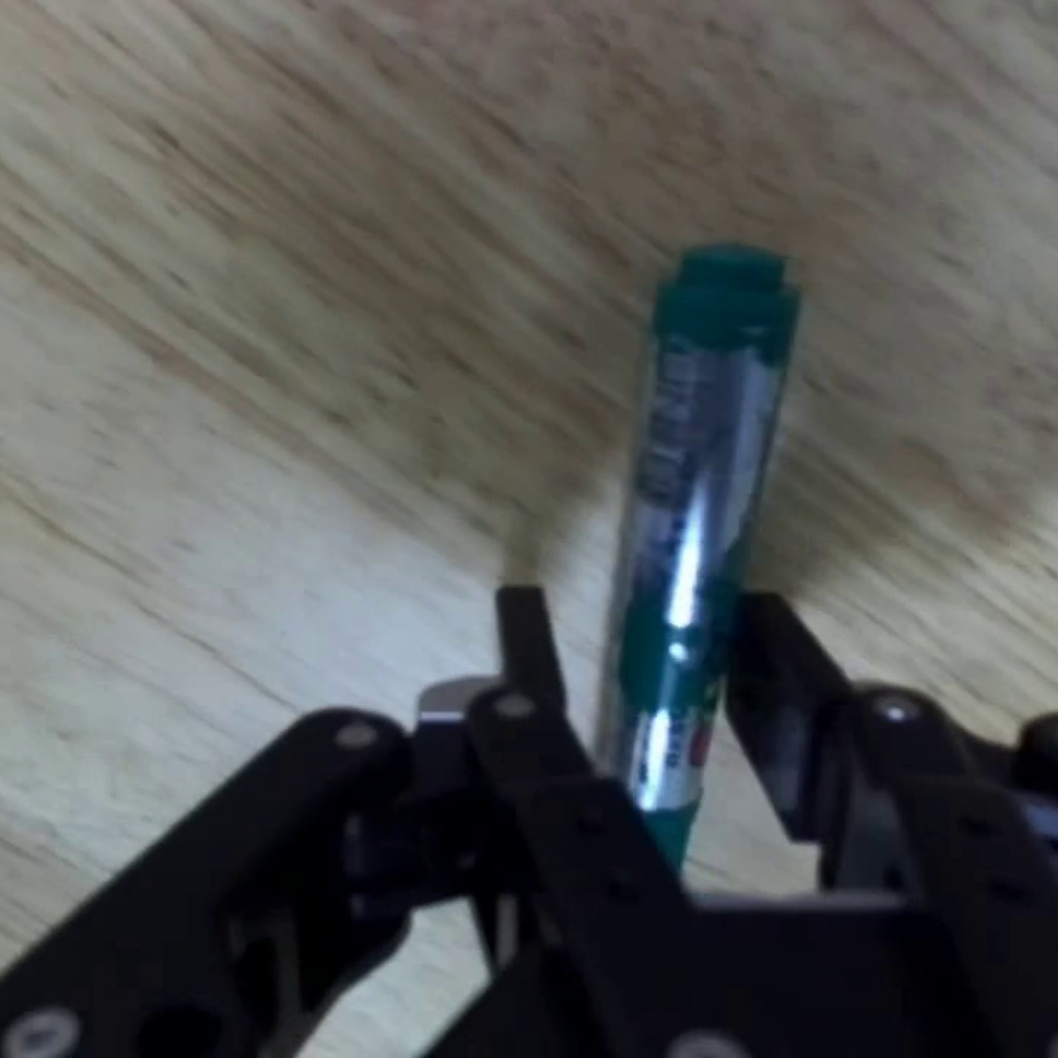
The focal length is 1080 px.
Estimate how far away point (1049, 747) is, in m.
0.118
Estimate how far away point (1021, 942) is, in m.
0.081
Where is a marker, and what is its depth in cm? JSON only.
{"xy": [703, 472], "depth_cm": 14.9}
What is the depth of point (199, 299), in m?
0.162
